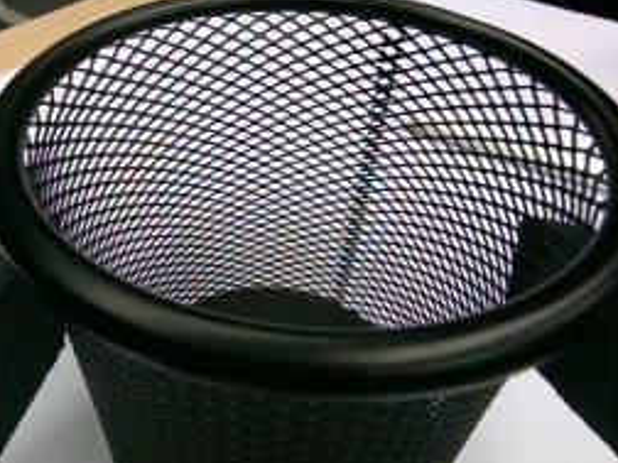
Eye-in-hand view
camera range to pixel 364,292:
16.7 cm
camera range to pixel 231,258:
16.4 cm
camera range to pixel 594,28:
43.8 cm
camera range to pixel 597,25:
44.1 cm
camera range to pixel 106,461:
16.3 cm
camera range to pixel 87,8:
40.9 cm
